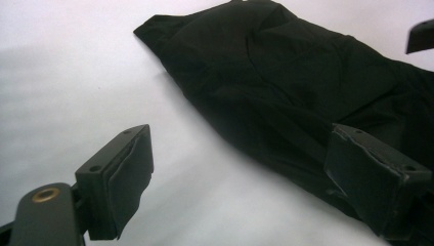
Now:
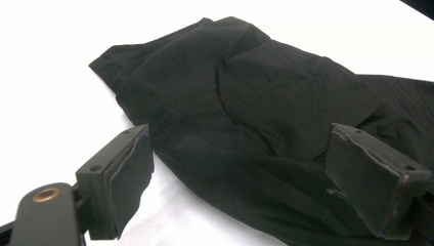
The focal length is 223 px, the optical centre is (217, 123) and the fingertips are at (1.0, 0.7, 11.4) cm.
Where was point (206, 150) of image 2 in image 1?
[238, 95]
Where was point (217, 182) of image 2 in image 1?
[245, 128]
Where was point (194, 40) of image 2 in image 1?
[228, 13]
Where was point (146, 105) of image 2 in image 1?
[185, 60]
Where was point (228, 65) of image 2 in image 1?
[258, 36]
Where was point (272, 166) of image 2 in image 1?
[297, 116]
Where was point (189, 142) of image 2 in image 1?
[224, 90]
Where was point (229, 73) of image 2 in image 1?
[258, 43]
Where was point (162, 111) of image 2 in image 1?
[200, 64]
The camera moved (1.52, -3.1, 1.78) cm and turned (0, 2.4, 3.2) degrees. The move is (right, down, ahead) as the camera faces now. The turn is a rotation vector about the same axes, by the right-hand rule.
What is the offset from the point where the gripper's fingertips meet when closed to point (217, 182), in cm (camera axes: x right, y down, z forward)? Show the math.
Match in image 1: (245, 128)
Lens distortion: small
Without the rotation = (245, 128) rotated by (0, -2.4, -3.2) degrees = (236, 127)
Parallax in y = 127 - 182 = -55 px
Pixels from centre = 127 - 123 = 4 px
Depth = (focal length * move down - pixels from centre * move ahead) / parallax = (223 * (-3.1) - 4 * 1.78) / (-55) = (-691.3 - 7.12) / (-55) = -698.42 / (-55) = 12.7 cm
Right of the camera = (x - centre x) * depth / focal length = (217 - 217) * 12.7 / 223 = 0.0 cm
Down from the camera = (y - centre y) * depth / focal length = (182 - 123) * 12.7 / 223 = 3.4 cm
From the fingertips = (right, down, depth) - fingertips = (0.0, 3.4, 12.7) - (1.0, 0.7, 11.4) = (-1.0, 2.7, 1.3) cm
Between the fingers? no
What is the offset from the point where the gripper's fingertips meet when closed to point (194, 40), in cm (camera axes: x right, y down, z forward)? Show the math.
Match in image 1: (228, 13)
Lens distortion: small
Without the rotation = (228, 13) rotated by (0, -2.4, -3.2) degrees = (213, 13)
Parallax in y = 13 - 40 = -27 px
Pixels from centre = 13 - 123 = -110 px
Depth = (focal length * move down - pixels from centre * move ahead) / parallax = (223 * (-3.1) - (-110) * 1.78) / (-27) = (-691.3 - (-195.8)) / (-27) = -495.5 / (-27) = 18.4 cm
Right of the camera = (x - centre x) * depth / focal length = (194 - 217) * 18.4 / 223 = -1.9 cm
Down from the camera = (y - centre y) * depth / focal length = (40 - 123) * 18.4 / 223 = -6.8 cm
From the fingertips = (right, down, depth) - fingertips = (-1.9, -6.8, 18.4) - (1.0, 0.7, 11.4) = (-2.9, -7.5, 7.0) cm
Between the fingers? no
